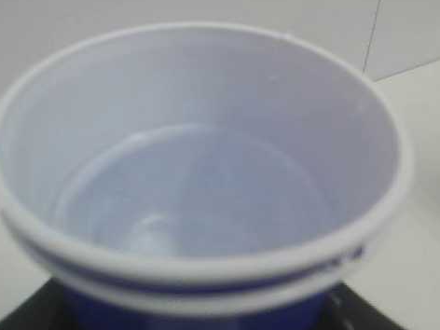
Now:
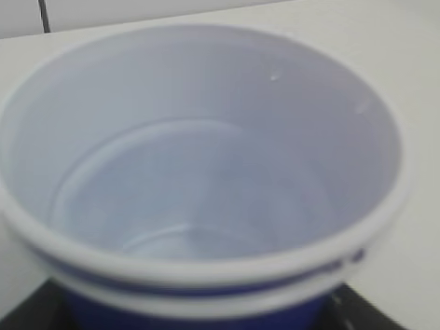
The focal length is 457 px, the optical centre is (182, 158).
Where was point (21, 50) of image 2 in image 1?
out of view
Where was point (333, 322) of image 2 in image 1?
on the gripper
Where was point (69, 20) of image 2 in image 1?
out of view
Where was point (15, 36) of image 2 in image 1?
out of view
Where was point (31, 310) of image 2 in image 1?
on the gripper
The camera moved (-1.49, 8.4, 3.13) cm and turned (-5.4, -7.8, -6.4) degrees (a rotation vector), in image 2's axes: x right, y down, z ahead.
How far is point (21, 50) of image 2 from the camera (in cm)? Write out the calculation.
Match in image 1: out of view, so can't triangulate
Depth by eye ≈ 27.3 cm
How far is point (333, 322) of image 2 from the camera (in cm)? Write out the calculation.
Match in image 1: it moves with the camera, so can't triangulate
Depth by eye ≈ 8.2 cm
